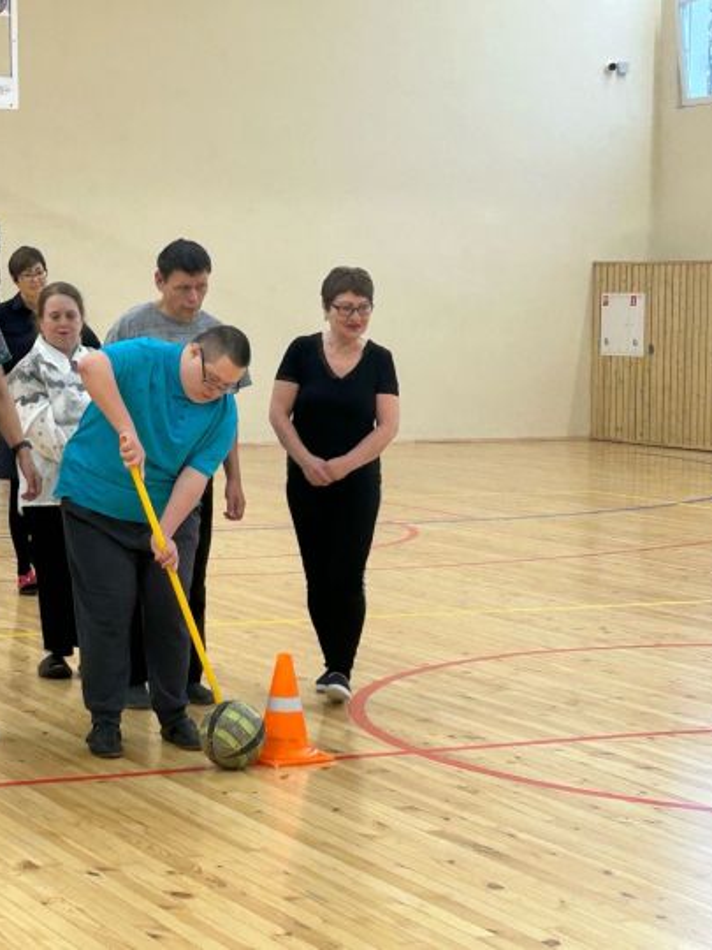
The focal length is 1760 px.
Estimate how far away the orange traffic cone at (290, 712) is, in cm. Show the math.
Opposite edges: (278, 653), (323, 764)
Real size ≈ 36.9 cm
Apparent size = √((323 − 278)² + (764 − 653)²) = 120 px
Depth = focal length × real size / apparent size = 1760 × 36.9 / 120 = 541.2 cm
